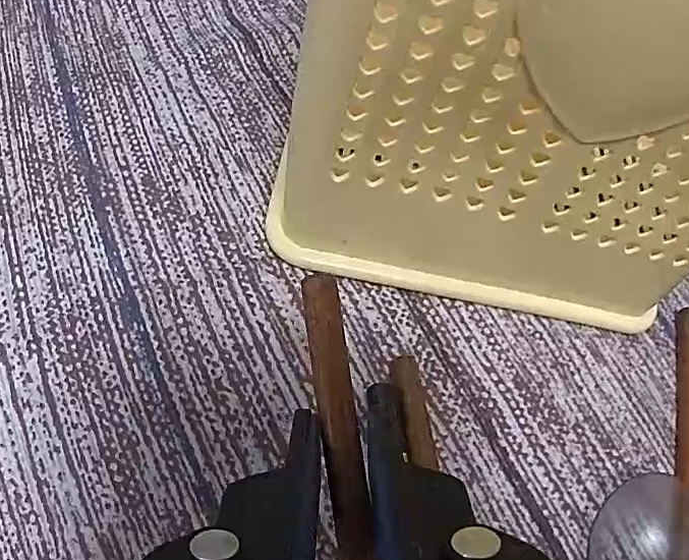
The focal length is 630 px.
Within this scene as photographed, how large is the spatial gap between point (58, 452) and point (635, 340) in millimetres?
175

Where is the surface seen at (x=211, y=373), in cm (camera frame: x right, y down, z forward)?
(-3.4, 2.4, 15.8)

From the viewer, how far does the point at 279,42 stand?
0.774 feet

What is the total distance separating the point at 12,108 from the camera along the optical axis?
7.65 inches

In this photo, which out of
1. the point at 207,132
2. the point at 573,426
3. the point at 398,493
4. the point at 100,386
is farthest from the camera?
the point at 207,132

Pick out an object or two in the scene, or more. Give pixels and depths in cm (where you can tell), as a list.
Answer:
- cream perforated utensil holder (544, 39): 10.9 cm
- brown chopstick (327, 334)
- clear spoon (641, 539)

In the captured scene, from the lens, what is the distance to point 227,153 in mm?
200

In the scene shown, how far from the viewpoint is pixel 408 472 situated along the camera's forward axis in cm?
9.6

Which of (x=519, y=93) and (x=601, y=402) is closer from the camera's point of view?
(x=519, y=93)

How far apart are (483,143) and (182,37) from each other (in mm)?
149

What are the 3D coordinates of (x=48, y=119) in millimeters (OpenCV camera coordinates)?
(-103, -55, 195)

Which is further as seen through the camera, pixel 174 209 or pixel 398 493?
pixel 174 209

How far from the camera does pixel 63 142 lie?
19.0cm

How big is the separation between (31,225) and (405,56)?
4.76 inches

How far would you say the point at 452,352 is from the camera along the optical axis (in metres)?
0.17

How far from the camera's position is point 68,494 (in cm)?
13.2

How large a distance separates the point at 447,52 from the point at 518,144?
0.101 feet

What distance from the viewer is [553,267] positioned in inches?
6.77
